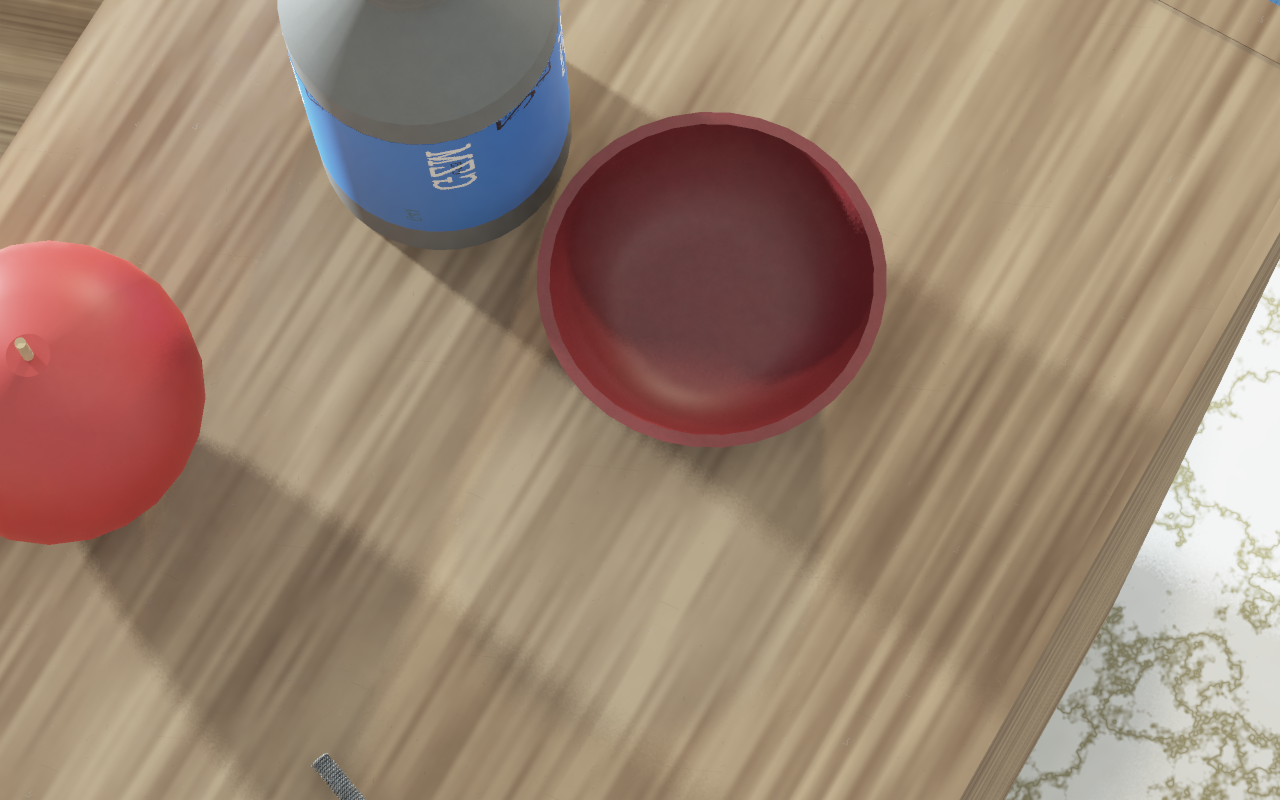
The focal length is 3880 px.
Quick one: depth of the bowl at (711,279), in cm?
92.0 centimeters.

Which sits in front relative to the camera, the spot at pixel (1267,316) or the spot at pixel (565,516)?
The spot at pixel (565,516).

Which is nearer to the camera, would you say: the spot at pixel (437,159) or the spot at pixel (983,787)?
The spot at pixel (437,159).

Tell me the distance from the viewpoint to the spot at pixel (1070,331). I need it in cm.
91.9 centimeters.

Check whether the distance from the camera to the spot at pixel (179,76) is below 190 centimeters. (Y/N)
Y.

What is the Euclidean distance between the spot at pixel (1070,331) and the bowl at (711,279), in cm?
8.6 centimeters.

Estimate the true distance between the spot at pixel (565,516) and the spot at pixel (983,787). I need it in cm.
20.0 centimeters.

